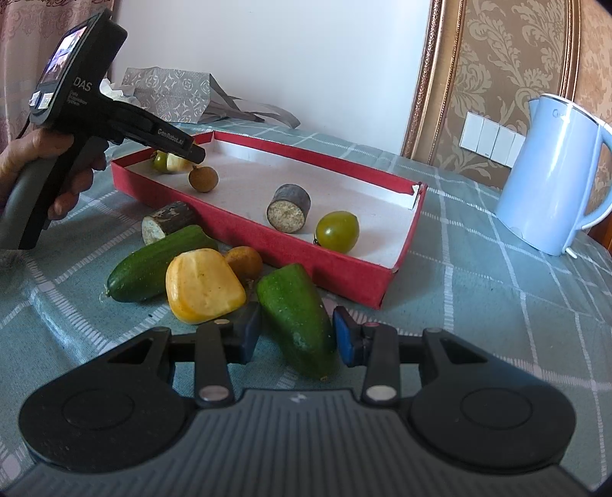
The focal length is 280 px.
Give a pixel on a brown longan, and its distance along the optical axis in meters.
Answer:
[203,179], 0.280 meters

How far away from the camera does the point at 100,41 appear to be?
121 millimetres

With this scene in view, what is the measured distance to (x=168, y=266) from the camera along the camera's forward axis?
15.5cm

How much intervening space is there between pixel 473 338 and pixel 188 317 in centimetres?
19.3

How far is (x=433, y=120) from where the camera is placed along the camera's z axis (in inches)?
22.13

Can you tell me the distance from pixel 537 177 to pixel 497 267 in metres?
0.191

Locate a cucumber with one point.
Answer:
[153, 264]

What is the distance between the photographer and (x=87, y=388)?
0.155 ft

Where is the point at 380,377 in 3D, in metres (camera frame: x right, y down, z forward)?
(0.021, 0.034, 0.064)

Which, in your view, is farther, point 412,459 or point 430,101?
point 430,101

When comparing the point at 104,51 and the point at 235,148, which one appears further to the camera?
the point at 235,148

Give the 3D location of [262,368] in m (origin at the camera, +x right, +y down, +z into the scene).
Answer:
(-0.019, 0.068, 0.143)

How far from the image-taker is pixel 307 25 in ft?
2.067

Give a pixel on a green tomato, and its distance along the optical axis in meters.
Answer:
(160, 161), 0.310 meters

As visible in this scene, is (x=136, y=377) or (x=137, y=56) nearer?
(x=136, y=377)

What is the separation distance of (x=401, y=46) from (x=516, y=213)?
524 millimetres

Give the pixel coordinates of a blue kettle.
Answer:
(551, 172)

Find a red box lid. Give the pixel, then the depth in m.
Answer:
(344,268), 0.177 m

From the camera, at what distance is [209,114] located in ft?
1.852

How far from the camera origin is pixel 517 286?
23.2 cm

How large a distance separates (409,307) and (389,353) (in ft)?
0.442

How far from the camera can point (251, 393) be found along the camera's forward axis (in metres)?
0.057
